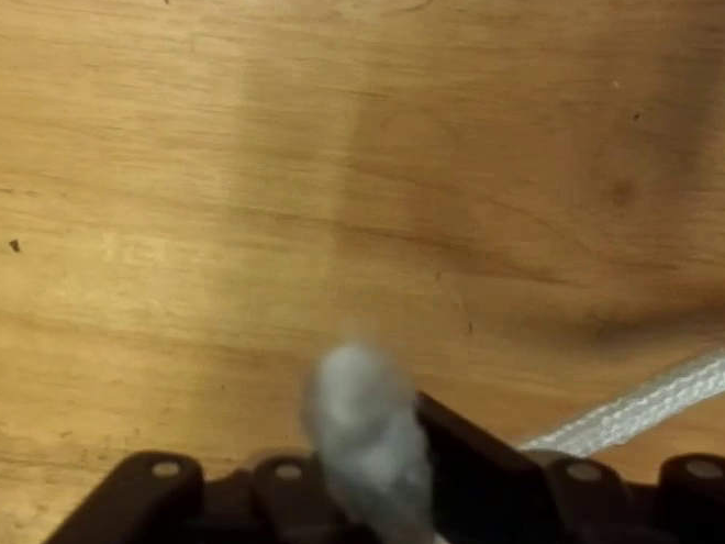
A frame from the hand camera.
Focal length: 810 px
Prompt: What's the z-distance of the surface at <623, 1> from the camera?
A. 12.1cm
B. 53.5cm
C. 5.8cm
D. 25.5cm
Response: D

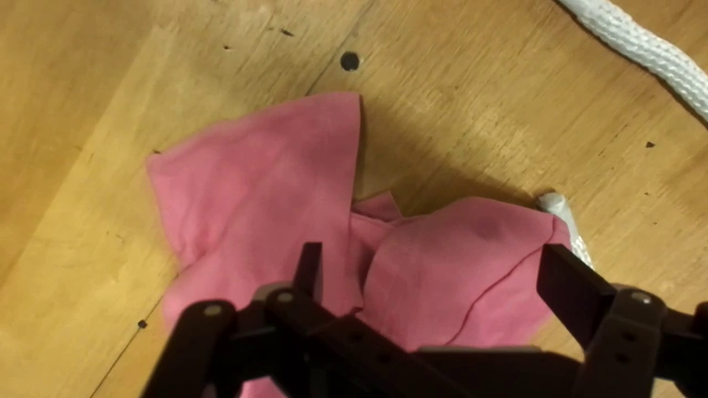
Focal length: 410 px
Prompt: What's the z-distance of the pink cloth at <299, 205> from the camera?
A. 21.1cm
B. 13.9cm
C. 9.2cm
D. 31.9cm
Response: A

